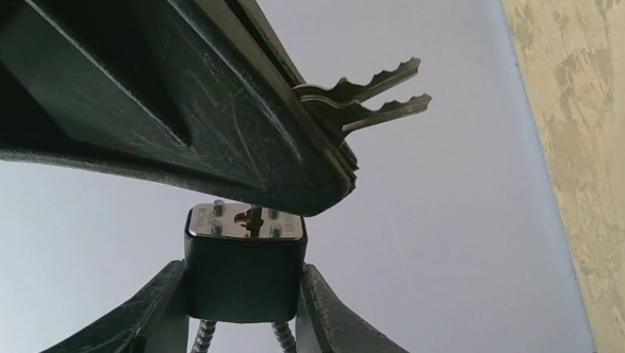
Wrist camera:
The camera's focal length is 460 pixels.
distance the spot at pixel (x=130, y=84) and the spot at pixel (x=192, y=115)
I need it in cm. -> 1.4 cm
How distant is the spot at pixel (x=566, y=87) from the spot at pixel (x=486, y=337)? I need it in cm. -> 39.8 cm
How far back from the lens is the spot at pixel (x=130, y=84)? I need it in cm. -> 9.2 cm
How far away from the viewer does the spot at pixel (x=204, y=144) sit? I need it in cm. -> 9.8 cm
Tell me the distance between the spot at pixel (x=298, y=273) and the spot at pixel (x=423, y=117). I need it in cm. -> 65.3 cm
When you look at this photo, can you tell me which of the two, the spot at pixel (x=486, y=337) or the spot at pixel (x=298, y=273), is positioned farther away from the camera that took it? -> The spot at pixel (x=486, y=337)
